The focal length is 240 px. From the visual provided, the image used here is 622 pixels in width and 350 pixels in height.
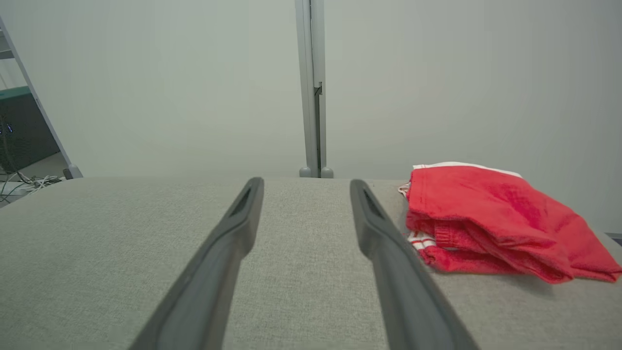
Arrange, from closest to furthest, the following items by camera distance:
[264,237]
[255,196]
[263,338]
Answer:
[255,196] < [263,338] < [264,237]

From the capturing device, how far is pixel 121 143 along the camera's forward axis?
0.850 m

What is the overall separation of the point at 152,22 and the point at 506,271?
2.994 ft

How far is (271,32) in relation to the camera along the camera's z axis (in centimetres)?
60.6

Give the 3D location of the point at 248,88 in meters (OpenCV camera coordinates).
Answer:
(-0.175, -0.241, 0.683)

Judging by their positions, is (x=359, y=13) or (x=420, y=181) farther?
(x=359, y=13)

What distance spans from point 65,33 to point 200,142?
0.519 m

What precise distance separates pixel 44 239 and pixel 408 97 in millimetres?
773

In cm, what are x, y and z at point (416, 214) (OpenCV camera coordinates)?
(12.3, 4.9, 27.2)

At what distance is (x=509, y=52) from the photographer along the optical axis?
0.541 metres

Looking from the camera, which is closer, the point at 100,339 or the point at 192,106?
the point at 100,339

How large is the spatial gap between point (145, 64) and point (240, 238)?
2.775ft

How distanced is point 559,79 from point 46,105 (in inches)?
62.84

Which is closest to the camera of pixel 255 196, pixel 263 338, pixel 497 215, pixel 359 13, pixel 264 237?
pixel 255 196

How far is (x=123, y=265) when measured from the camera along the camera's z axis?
27.6 centimetres

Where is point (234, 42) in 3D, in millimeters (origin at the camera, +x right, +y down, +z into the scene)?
(-199, -347, 630)

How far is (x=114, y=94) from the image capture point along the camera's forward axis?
0.760 m

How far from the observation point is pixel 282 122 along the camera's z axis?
71.5cm

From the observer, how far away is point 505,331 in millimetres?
193

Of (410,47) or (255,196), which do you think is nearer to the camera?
(255,196)

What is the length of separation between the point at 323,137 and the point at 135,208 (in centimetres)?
49.5

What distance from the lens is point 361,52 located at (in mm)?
594

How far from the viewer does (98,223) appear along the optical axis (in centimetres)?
35.5
